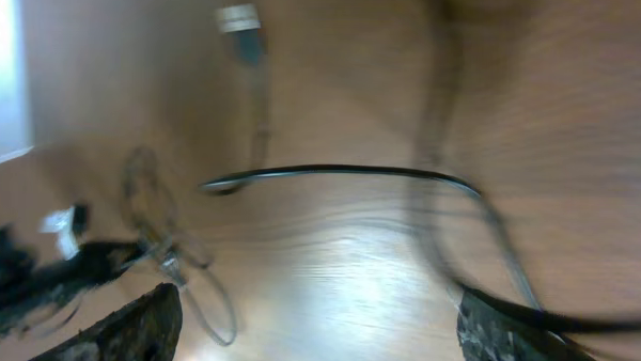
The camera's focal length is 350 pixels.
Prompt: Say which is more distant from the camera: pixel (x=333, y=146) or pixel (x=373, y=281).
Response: pixel (x=373, y=281)

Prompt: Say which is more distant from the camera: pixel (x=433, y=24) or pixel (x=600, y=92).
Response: pixel (x=433, y=24)

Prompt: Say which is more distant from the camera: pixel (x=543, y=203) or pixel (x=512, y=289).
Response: pixel (x=512, y=289)

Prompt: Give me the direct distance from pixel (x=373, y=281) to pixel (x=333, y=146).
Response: 97 mm

